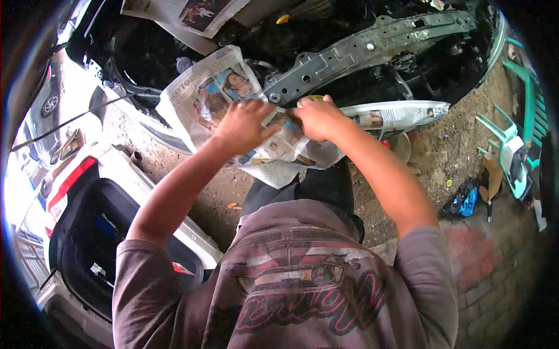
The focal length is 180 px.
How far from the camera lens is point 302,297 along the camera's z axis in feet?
0.545

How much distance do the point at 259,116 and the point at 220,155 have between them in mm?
127

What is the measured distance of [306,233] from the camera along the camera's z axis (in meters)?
0.271

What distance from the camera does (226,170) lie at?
1.639 metres

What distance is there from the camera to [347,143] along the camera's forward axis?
1.065ft

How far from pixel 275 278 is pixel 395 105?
1.633 ft

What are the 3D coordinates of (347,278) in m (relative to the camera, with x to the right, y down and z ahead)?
(0.086, 0.132, 0.194)

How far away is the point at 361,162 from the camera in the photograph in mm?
315

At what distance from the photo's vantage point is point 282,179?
618mm

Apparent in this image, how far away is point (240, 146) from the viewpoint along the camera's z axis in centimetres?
36.4

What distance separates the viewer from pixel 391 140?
0.900 metres

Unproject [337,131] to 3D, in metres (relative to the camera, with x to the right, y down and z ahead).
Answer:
(0.110, -0.090, 0.335)

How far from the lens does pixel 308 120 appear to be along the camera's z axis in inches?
14.98

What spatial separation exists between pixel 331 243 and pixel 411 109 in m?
0.430

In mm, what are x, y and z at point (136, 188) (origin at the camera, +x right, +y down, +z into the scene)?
(-984, 82, 924)
